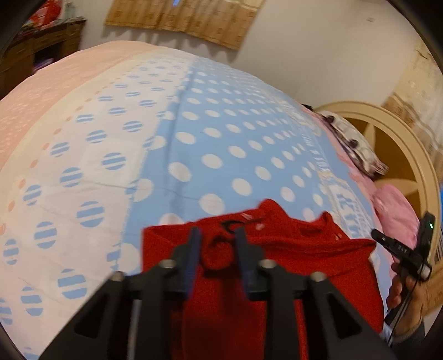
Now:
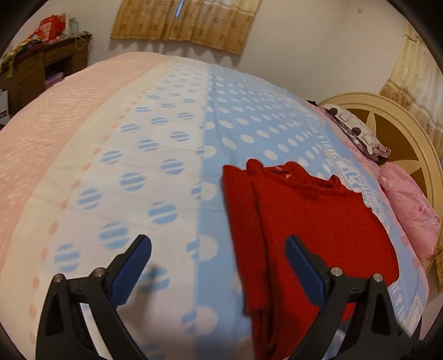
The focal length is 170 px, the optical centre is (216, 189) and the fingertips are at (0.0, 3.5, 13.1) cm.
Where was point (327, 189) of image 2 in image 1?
[314, 241]
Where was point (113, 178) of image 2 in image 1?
[29, 227]
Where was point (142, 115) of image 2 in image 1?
[80, 126]
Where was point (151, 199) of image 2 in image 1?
[60, 264]
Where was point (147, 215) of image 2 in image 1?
[57, 285]
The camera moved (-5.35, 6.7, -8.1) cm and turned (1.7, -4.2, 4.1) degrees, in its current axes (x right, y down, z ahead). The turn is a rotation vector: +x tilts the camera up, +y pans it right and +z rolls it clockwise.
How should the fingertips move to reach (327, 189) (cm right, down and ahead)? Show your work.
Match in image 1: (314, 241)
Lens distortion: too large to triangulate
Depth by eye ≈ 27.3 cm
Right of the camera ≈ 21.2 cm
Down from the camera ≈ 0.0 cm
Offset = (right, down, depth) - fingertips = (21.2, 0.0, 27.3) - (0.0, 3.5, 13.1) = (21.2, -3.5, 14.2) cm
Would the fingertips close on that exact spot? no
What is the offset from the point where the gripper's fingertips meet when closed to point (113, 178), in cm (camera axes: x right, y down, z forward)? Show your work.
Match in image 1: (29, 227)
Lens distortion: too large to triangulate
Depth by eye ≈ 17.6 cm
Right of the camera ≈ -12.4 cm
Down from the camera ≈ -1.3 cm
Offset = (right, down, depth) - fingertips = (-12.4, -1.3, 17.6) - (0.0, 3.5, 13.1) = (-12.4, -4.8, 4.5) cm
Would the fingertips close on that exact spot? no
